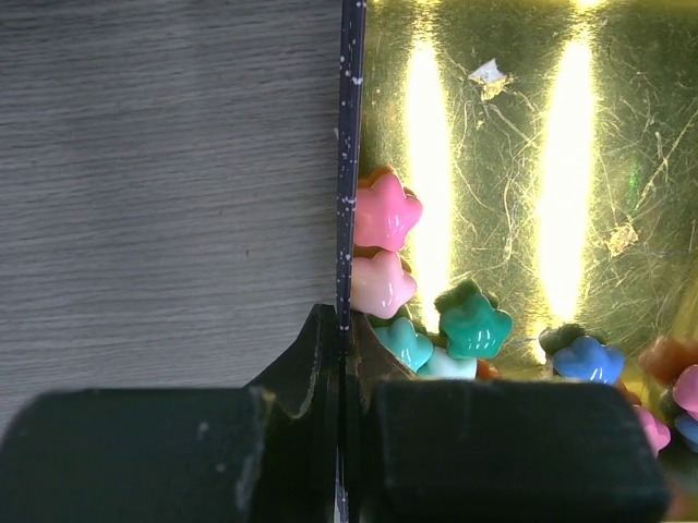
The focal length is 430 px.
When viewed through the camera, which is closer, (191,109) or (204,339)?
(191,109)

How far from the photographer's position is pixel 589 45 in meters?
0.152

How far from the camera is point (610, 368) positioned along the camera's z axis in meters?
0.181

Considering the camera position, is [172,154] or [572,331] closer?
[172,154]

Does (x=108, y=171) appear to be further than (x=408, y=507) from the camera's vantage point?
Yes

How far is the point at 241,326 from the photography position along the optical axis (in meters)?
0.193

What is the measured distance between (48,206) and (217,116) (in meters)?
0.078

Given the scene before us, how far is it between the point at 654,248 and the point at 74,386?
0.266 m

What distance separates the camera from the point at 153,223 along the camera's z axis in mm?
174

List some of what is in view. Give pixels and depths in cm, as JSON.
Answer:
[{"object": "shiny gold metal tin", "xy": [496, 163], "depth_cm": 16.3}]

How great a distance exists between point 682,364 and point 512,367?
0.071 metres

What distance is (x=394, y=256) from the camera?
0.468 ft

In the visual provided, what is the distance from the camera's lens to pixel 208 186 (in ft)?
0.556

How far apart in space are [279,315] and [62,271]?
9.3cm

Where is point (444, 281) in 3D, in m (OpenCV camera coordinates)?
(0.038, 0.007, 0.171)

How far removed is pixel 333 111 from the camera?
16.1cm

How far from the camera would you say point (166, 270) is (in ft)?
0.594

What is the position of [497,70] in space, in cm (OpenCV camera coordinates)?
(5.3, -6.9, 15.1)
